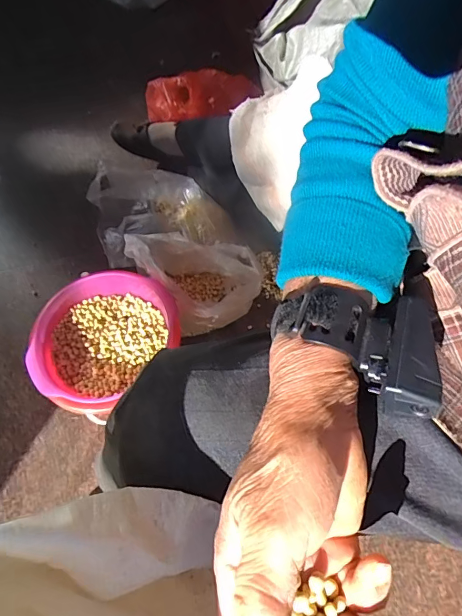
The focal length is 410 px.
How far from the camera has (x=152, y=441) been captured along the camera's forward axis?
237mm

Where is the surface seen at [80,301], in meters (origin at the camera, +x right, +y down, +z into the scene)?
(-0.251, -0.011, 0.677)

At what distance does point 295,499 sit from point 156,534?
8.7 cm

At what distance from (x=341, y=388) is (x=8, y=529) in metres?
0.166

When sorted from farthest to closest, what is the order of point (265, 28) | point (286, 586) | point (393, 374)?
point (265, 28)
point (393, 374)
point (286, 586)

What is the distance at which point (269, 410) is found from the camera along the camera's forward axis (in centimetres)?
21.0

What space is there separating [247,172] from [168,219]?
29.1 centimetres

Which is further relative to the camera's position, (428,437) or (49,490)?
(49,490)

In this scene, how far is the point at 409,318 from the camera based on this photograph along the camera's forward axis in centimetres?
24.4

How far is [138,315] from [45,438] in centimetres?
29.0

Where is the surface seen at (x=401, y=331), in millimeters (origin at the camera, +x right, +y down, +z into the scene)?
(100, 14, 238)

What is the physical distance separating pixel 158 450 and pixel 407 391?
5.60 inches

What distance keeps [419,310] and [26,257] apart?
89.8 cm

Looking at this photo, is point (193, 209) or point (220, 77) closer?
point (193, 209)

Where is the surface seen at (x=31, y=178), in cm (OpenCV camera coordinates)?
(-50.9, -32.9, 103.3)

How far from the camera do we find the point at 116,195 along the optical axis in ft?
2.883

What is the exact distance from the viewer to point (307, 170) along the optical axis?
26.8 cm

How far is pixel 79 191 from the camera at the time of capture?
1.028m

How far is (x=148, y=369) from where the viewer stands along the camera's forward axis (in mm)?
267

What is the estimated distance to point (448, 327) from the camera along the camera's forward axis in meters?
0.266

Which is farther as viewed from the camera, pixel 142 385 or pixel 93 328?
pixel 93 328

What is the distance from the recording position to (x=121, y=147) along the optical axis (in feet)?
3.316

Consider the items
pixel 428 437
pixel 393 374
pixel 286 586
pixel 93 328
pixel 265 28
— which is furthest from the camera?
pixel 265 28
